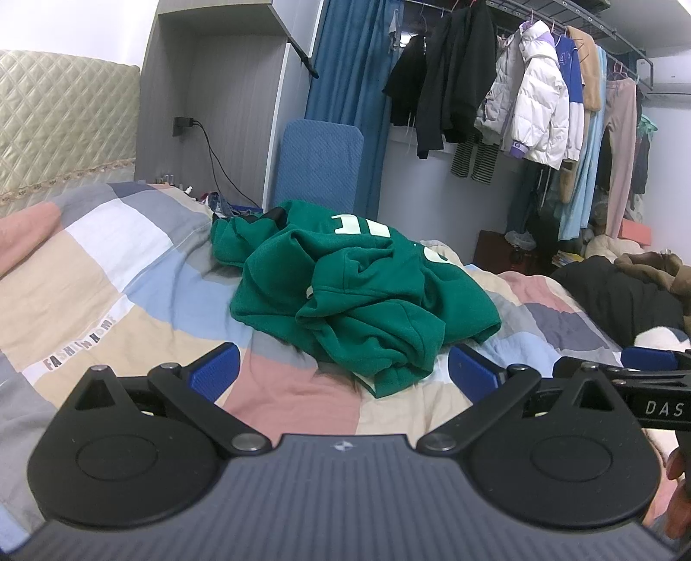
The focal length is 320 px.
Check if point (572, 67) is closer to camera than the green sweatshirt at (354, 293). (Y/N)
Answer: N
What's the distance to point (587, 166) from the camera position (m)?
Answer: From where the picture was taken, point (587, 166) is about 1.26 m away.
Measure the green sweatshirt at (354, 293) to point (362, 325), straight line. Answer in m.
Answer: Point (362, 325) lies at a distance from the green sweatshirt at (354, 293) of about 0.05 m.
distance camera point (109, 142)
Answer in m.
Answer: Relative to the camera, point (109, 142) sits at a depth of 0.77 m.
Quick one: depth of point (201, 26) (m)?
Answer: The depth at point (201, 26) is 0.99 m.
